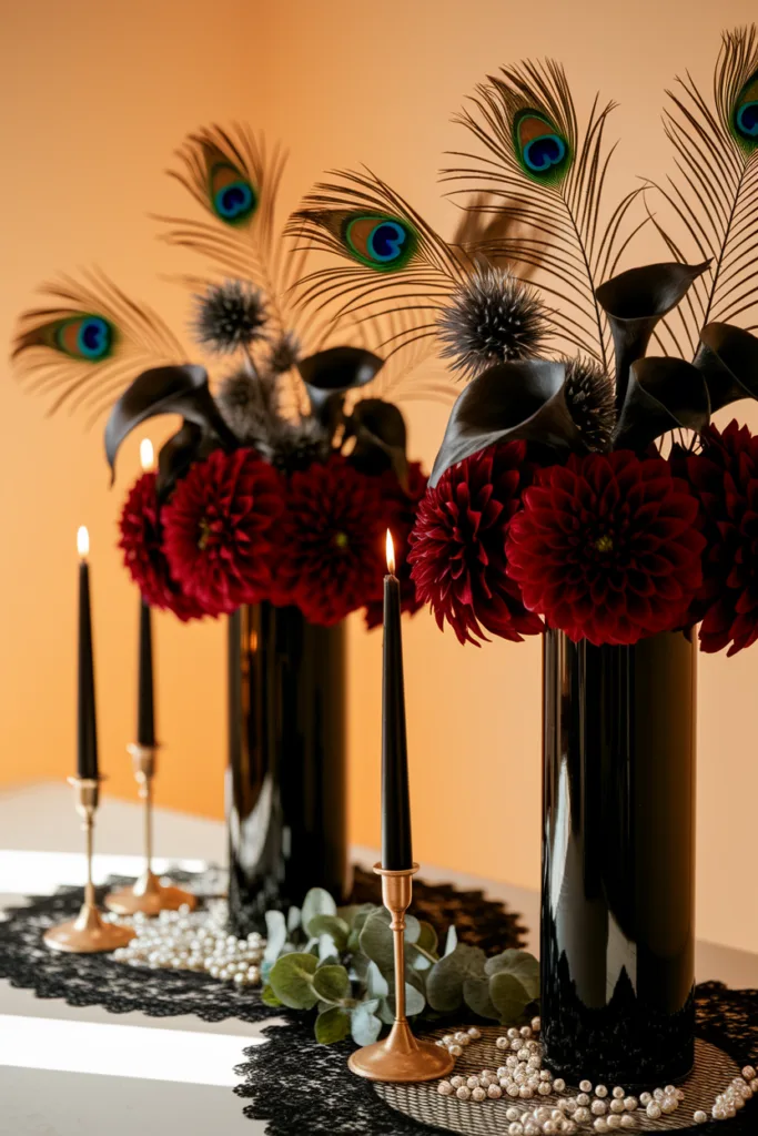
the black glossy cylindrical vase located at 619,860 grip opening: 9 cm
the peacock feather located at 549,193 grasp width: 11 cm
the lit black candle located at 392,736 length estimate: 21 cm
